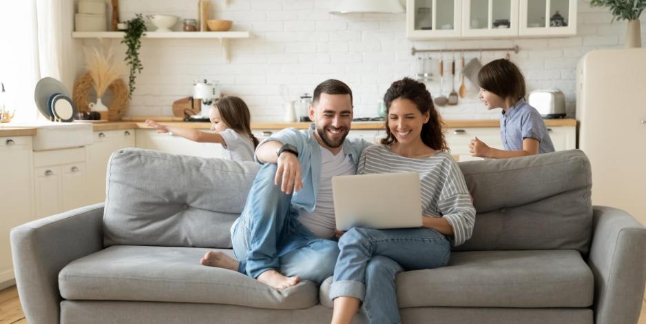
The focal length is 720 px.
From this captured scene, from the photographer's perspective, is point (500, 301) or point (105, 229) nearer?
point (500, 301)

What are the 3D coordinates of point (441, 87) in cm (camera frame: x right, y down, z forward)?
(97, -61, 587)

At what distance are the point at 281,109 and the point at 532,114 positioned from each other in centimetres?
297

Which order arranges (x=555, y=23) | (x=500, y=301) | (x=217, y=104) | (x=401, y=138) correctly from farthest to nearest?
(x=555, y=23) → (x=217, y=104) → (x=401, y=138) → (x=500, y=301)

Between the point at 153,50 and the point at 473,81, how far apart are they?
8.79 ft

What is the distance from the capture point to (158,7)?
6.04 metres

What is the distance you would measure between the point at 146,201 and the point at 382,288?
115 centimetres

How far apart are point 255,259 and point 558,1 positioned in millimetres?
3817

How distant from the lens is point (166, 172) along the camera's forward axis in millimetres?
2953

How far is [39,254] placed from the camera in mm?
2537

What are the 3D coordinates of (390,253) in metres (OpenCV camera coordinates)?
(0.23, 0.31, 2.45)

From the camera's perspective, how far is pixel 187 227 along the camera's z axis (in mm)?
2961

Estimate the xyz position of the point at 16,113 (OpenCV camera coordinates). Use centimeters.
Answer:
(-218, -35, 510)

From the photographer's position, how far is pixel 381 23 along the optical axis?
5.86 m

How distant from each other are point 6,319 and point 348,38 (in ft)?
11.6

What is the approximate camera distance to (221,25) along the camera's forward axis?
19.1 feet

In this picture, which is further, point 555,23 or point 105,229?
point 555,23

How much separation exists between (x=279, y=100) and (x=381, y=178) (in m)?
3.75

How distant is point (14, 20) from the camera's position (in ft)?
16.7

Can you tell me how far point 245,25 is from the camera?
5984mm

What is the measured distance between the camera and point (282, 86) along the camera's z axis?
599 cm

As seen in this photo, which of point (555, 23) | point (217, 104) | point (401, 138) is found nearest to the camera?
point (401, 138)

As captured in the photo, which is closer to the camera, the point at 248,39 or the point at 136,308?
the point at 136,308
